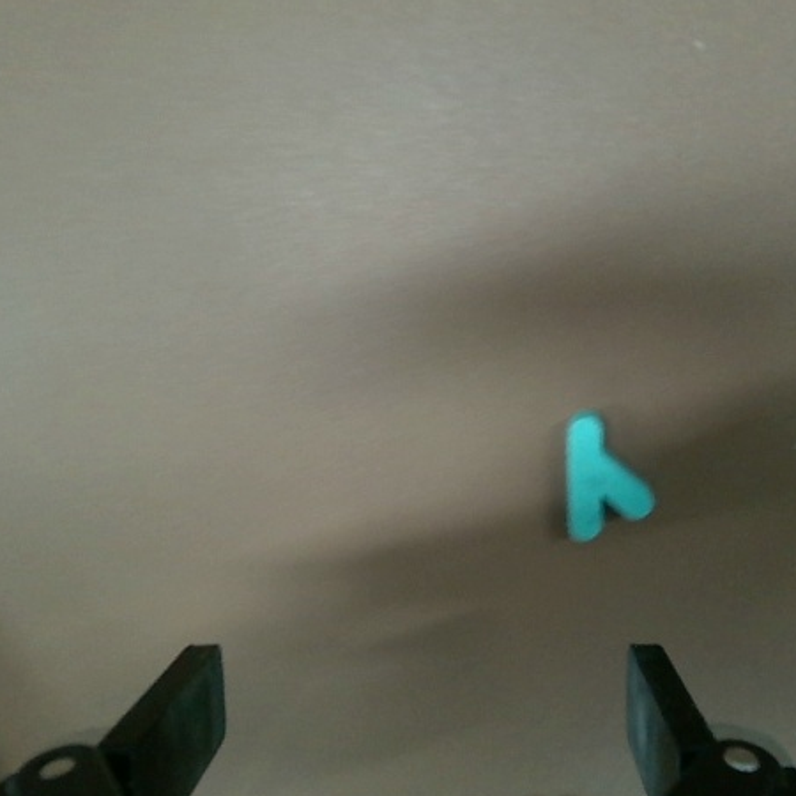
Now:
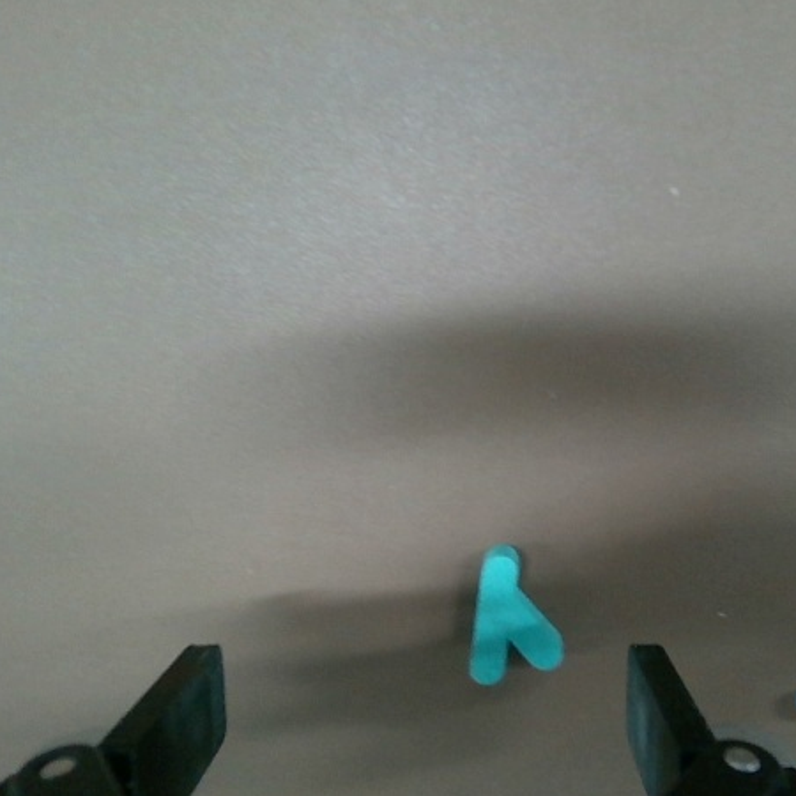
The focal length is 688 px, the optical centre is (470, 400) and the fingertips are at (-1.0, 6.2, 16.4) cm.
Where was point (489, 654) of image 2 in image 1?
[585, 512]
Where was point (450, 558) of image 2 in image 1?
[536, 432]
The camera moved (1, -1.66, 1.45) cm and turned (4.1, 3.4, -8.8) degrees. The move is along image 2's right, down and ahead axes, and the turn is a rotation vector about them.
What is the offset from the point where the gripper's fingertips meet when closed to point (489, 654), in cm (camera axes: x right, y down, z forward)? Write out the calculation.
In image 1: (585, 512)
Lens distortion: small
Without the rotation = (585, 512) rotated by (-4.1, -3.4, 8.8) degrees = (523, 575)
Shift in y = 575 − 654 = -79 px
Pixels from centre = 575 − 400 = 175 px
Depth = (focal length × move down − pixels from centre × move ahead) / shift = (688 × (-1.66) − 175 × 1.45) / (-79) = (-1142.08 − 253.75) / (-79) = -1395.83 / (-79) = 17.7 cm
Right of the camera = (x − centre x) × depth / focal length = (489 − 470) × 17.7 / 688 = 0.5 cm
Down from the camera = (y − centre y) × depth / focal length = (654 − 400) × 17.7 / 688 = 6.5 cm
Offset = (right, down, depth) − fingertips = (0.5, 6.5, 17.7) − (-1.0, 6.2, 16.4) = (1.5, 0.3, 1.3) cm
Is that point where the fingertips would close? maybe
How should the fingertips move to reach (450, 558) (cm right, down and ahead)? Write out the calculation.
In image 1: (536, 432)
Lens distortion: small
Without the rotation = (536, 432) rotated by (-4.1, -3.4, 8.8) degrees = (486, 488)
Shift in y = 488 − 558 = -70 px
Pixels from centre = 488 − 400 = 88 px
Depth = (focal length × move down − pixels from centre × move ahead) / shift = (688 × (-1.66) − 88 × 1.45) / (-70) = (-1142.08 − 127.6) / (-70) = -1269.68 / (-70) = 18.1 cm
Right of the camera = (x − centre x) × depth / focal length = (450 − 470) × 18.1 / 688 = -0.5 cm
Down from the camera = (y − centre y) × depth / focal length = (558 − 400) × 18.1 / 688 = 4.2 cm
Offset = (right, down, depth) − fingertips = (-0.5, 4.2, 18.1) − (-1.0, 6.2, 16.4) = (0.5, -2.0, 1.7) cm
Is that point where the fingertips would close? no
